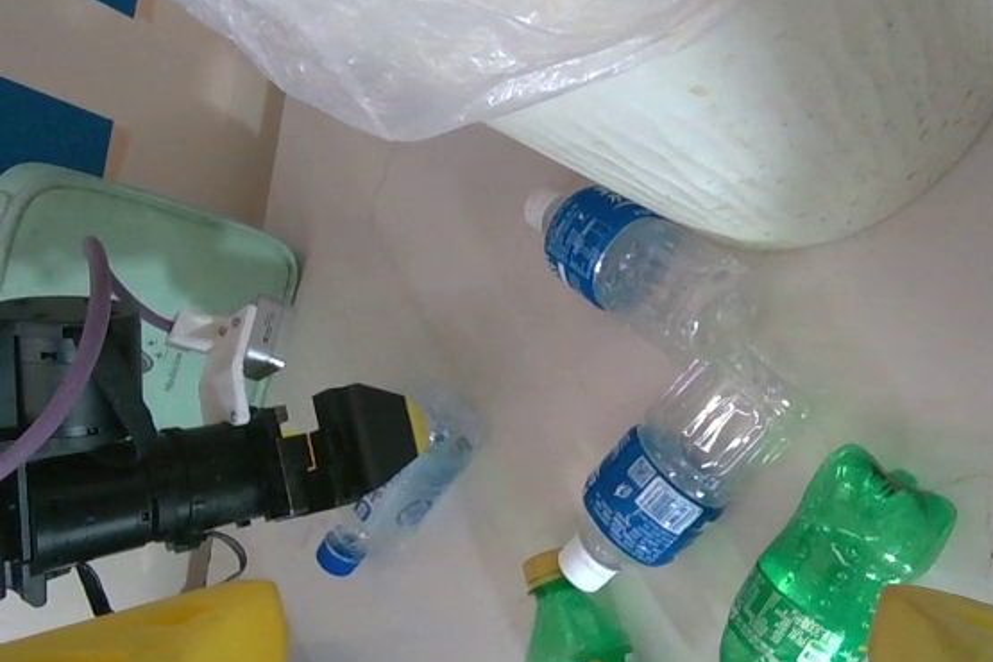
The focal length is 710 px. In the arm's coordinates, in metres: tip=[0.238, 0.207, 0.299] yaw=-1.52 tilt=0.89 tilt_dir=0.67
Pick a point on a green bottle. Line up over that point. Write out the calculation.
Green bottle: pixel (868, 532)
Where the gripper would land: (920, 557)
Gap right in the image: about -0.018 m
Gap up in the image: about 0.010 m
Image right, in the arm's axes = (cos(yaw), sin(yaw)) = (cos(-1.52), sin(-1.52)) = (0.051, -0.999)
Image up, in the arm's axes = (-sin(yaw), cos(yaw)) = (0.999, 0.051)
Move = gap right * image right + gap up * image up = -0.018 * (0.051, -0.999) + 0.010 * (0.999, 0.051) = (0.009, 0.018) m
New position = tip + move = (0.238, 0.207) + (0.009, 0.018) = (0.247, 0.225) m
Length of the move = sqrt(0.009^2 + 0.018^2) = 0.02012 m
Lined up to begin with (within 0.02 m)? 0.02012 >= 0.02, so no
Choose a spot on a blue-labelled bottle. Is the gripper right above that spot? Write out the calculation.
Blue-labelled bottle: pixel (721, 421)
Where the gripper would land: (920, 557)
Gap right in the image: about -0.077 m
Gap up in the image: about 0.060 m
Image right, in the arm's axes = (cos(yaw), sin(yaw)) = (cos(-1.52), sin(-1.52)) = (0.051, -0.999)
Image up, in the arm's axes = (-sin(yaw), cos(yaw)) = (0.999, 0.051)
Move = gap right * image right + gap up * image up = -0.077 * (0.051, -0.999) + 0.060 * (0.999, 0.051) = (0.056, 0.080) m
New position = tip + move = (0.238, 0.207) + (0.056, 0.080) = (0.294, 0.287) m
Length of the move = sqrt(0.056^2 + 0.080^2) = 0.098 m
Lined up (within 0.02 m)? 0.098 >= 0.02, so no
